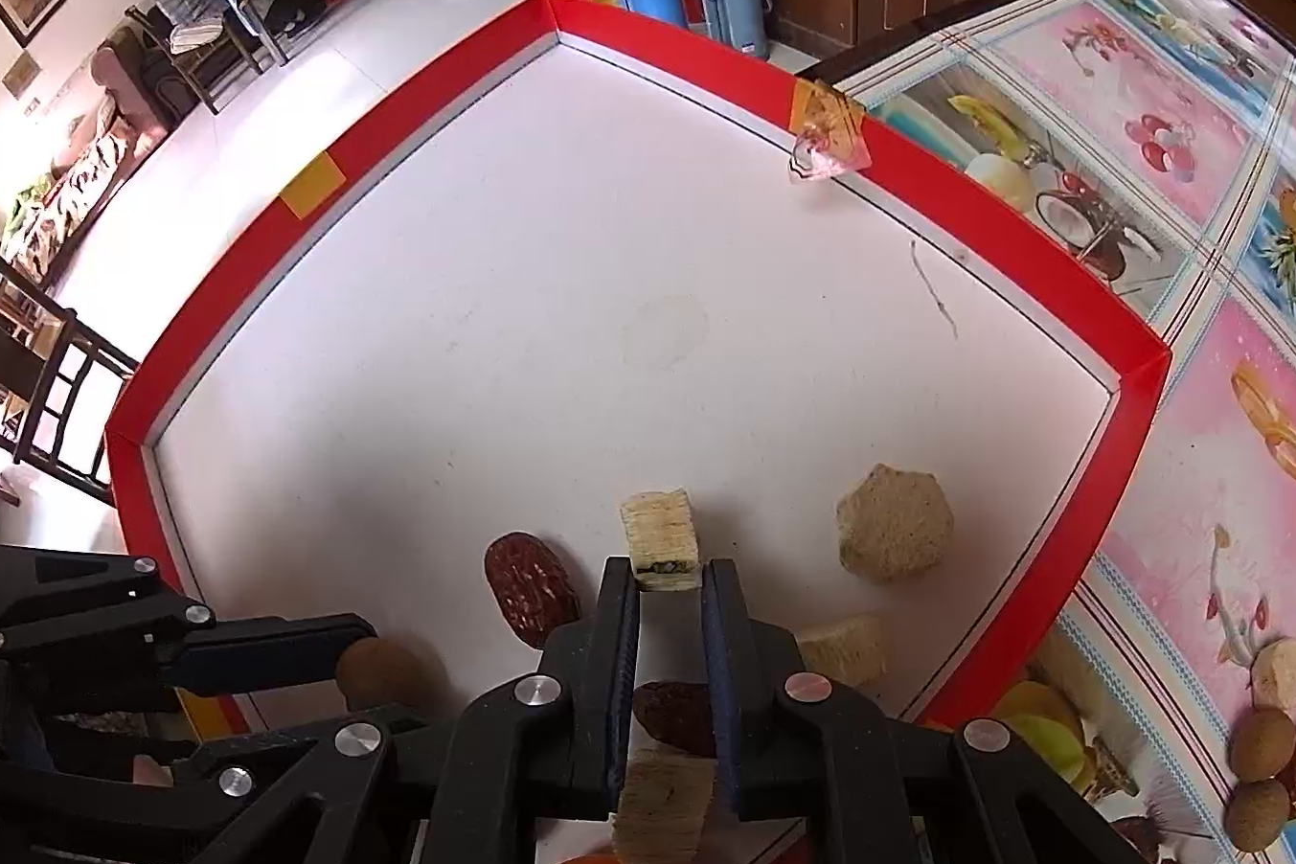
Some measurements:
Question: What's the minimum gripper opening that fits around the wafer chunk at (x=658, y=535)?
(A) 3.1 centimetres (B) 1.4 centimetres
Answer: B

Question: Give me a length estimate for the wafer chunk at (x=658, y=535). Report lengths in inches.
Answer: 0.8 inches

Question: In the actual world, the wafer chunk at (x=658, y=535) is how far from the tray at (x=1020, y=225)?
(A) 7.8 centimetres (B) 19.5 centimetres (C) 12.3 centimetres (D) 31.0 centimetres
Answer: C

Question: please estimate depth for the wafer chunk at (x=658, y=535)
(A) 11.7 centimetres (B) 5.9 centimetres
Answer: A

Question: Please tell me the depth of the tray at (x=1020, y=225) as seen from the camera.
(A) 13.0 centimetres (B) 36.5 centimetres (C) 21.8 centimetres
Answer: A

